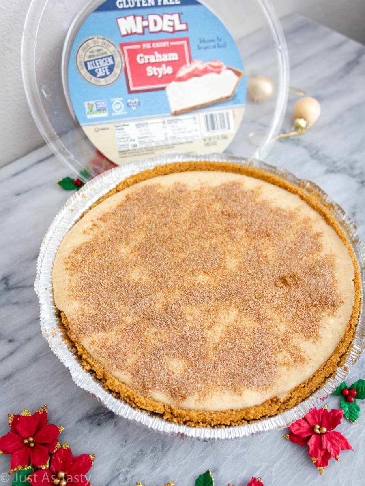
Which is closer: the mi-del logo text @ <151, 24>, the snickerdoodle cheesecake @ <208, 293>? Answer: That would be the snickerdoodle cheesecake.
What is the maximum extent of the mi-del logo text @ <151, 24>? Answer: 0.055 meters, roughly.
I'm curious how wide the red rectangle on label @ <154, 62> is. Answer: About 0.057 meters across.
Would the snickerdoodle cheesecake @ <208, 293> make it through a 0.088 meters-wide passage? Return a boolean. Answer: false
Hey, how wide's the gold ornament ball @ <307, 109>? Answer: About 0.023 meters.
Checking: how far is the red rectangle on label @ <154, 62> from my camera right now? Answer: 0.530 meters.
